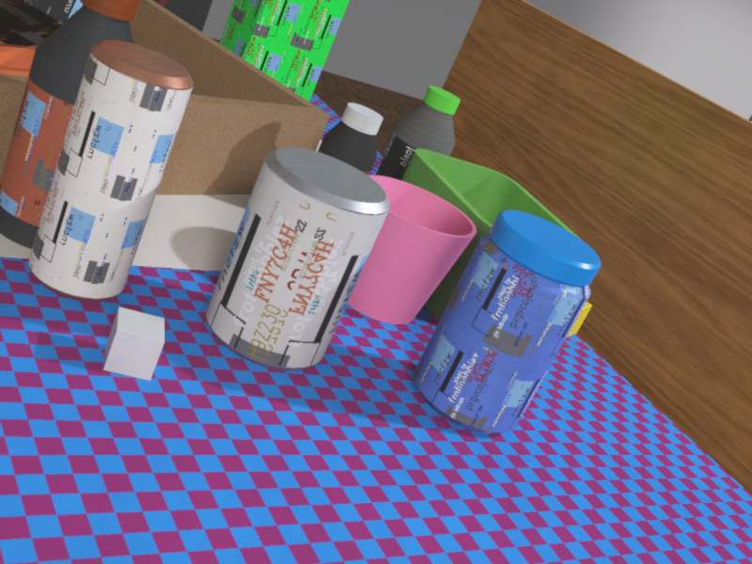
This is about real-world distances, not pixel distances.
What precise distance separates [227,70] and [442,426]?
424 mm

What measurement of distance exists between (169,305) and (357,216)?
13.2cm

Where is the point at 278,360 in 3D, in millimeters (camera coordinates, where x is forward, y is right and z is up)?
(521, -55, -44)

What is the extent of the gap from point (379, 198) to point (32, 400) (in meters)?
0.21

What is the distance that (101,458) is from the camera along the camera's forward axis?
40.2cm

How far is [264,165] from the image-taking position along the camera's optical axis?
1.650 feet

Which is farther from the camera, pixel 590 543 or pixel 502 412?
pixel 502 412

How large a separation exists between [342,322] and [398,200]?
11.3cm

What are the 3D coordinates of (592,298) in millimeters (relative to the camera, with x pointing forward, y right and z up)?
(1091, 254, -19)

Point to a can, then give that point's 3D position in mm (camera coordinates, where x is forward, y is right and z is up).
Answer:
(109, 170), at (472, -135, 57)

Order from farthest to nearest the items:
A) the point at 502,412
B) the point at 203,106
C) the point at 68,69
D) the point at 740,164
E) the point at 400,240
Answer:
the point at 740,164 → the point at 203,106 → the point at 400,240 → the point at 502,412 → the point at 68,69

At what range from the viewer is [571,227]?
3.704 feet

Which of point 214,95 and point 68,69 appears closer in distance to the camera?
point 68,69

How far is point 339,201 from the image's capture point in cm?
48.5

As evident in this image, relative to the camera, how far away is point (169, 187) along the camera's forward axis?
68.3cm

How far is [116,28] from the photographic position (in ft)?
1.66

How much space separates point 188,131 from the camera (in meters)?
0.67

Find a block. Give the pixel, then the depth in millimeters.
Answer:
(134, 344), 457 millimeters

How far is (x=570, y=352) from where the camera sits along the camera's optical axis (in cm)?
73.7
